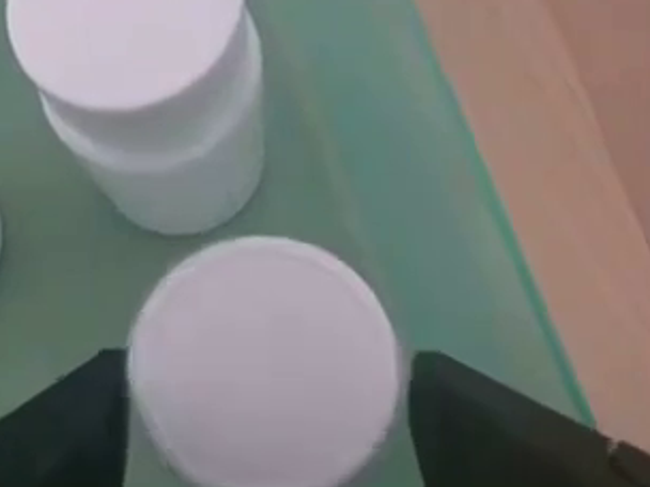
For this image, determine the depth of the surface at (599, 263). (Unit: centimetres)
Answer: approx. 16.8 cm
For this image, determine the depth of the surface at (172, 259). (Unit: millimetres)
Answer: approx. 160 mm
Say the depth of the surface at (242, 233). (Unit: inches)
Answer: approx. 6.4 in
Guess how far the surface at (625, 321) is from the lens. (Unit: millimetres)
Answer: approx. 166 mm
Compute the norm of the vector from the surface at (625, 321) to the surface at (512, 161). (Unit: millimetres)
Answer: approx. 43 mm
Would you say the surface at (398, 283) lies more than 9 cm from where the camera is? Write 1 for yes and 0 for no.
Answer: 1
